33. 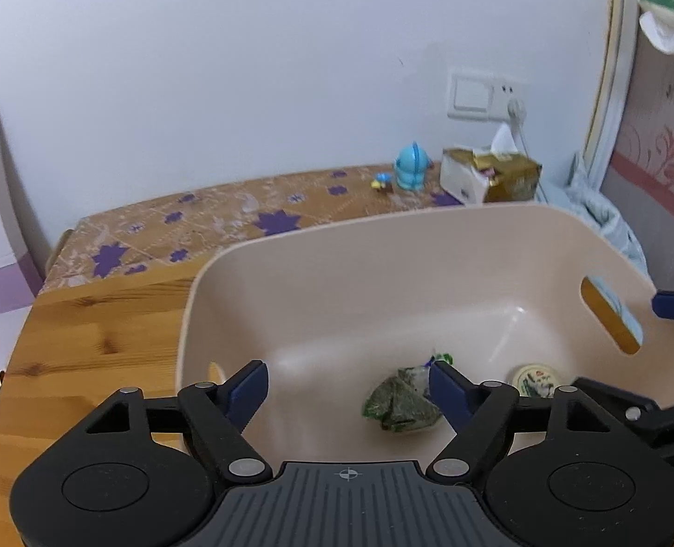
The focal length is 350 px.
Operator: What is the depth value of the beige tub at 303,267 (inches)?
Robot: about 10 in
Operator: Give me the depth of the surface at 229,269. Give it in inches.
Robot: about 9 in
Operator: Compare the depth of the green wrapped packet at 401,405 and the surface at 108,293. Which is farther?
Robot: the surface at 108,293
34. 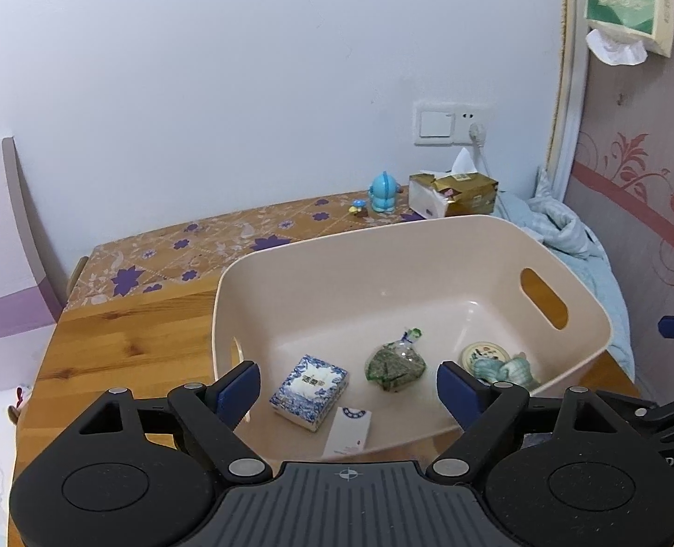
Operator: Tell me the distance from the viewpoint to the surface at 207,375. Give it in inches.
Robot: about 14 in
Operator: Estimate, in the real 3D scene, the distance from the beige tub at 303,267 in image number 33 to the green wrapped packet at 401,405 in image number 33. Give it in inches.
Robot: about 5 in
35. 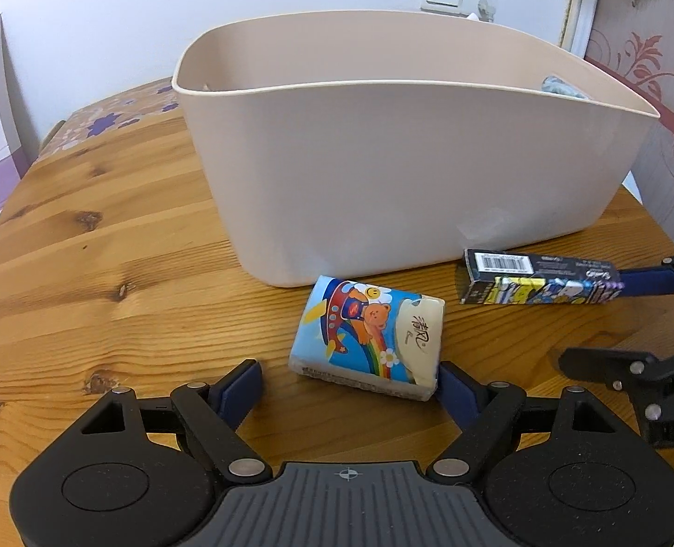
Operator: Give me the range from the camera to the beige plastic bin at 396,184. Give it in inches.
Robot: about 5 in
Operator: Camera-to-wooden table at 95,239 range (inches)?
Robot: about 9 in
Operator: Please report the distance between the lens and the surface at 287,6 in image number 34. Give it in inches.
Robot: about 17 in
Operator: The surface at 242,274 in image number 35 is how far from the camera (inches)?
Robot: about 8 in
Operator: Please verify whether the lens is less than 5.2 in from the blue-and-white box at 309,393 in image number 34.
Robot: no
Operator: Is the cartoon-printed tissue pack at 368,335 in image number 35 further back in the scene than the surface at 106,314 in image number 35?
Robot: no
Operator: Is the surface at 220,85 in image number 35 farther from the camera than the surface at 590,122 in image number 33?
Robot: no
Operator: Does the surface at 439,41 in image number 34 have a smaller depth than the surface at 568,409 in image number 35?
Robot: no
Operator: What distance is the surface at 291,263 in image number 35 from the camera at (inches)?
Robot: about 7 in
